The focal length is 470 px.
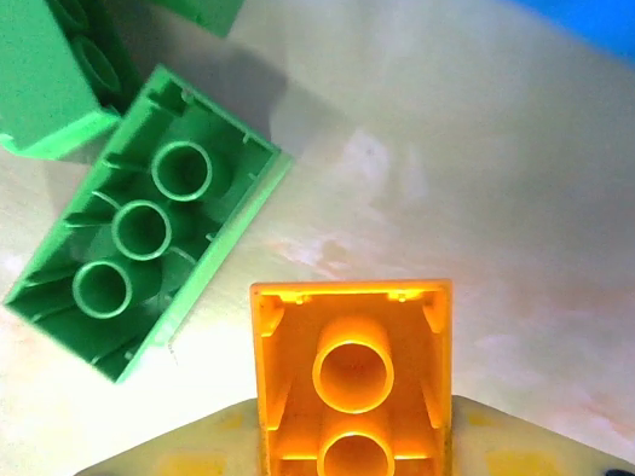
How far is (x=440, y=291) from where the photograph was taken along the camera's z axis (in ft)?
0.24

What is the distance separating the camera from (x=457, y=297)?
12.0 cm

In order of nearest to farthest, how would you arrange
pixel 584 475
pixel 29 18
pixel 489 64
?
pixel 584 475 < pixel 29 18 < pixel 489 64

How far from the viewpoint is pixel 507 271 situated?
119 millimetres

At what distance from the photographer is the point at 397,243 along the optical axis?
121mm

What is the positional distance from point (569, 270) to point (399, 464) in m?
0.07

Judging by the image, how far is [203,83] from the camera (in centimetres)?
12.3

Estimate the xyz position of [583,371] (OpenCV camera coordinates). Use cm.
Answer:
(7.0, 3.5, 11.9)

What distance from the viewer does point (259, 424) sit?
0.256 ft

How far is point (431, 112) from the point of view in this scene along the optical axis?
117 mm

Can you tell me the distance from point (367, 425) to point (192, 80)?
0.308ft

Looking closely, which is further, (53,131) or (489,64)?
(489,64)

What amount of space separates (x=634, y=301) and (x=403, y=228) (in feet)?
0.21

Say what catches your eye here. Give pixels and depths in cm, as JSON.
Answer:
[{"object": "orange brick", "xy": [351, 407], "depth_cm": 7.6}, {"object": "table", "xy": [537, 226], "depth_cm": 11.7}]

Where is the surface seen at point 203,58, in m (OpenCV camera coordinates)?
(-0.029, -0.046, 0.122)

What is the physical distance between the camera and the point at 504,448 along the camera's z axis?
68 millimetres

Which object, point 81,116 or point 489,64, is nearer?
point 81,116

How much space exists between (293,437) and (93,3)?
0.374 feet
